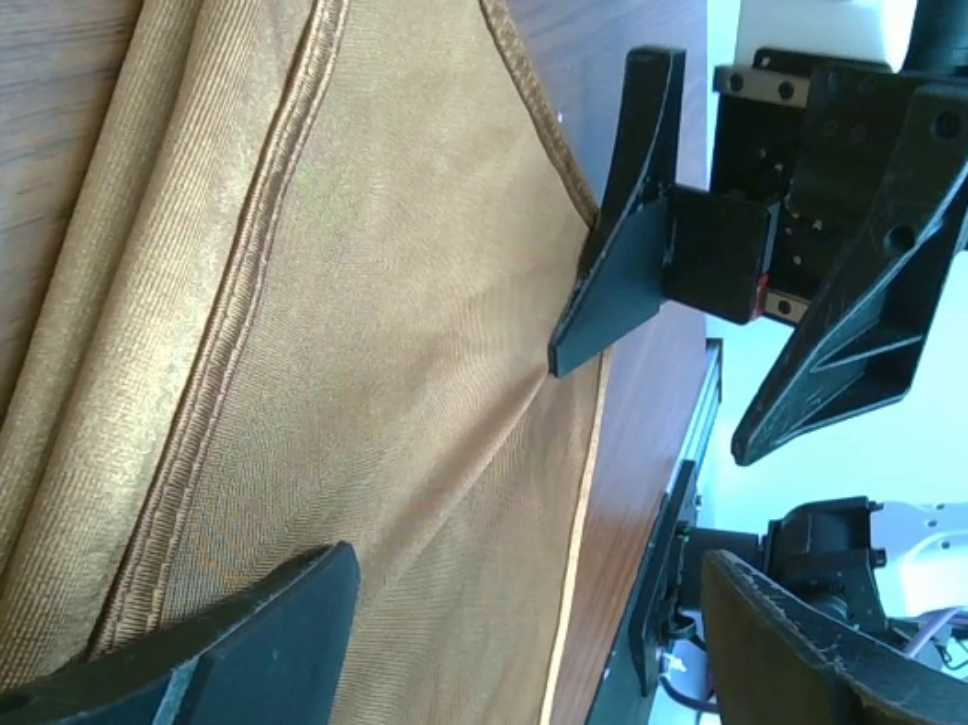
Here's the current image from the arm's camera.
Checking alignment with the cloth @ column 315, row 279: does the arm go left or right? left
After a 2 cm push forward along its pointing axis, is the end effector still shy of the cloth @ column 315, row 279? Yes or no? yes
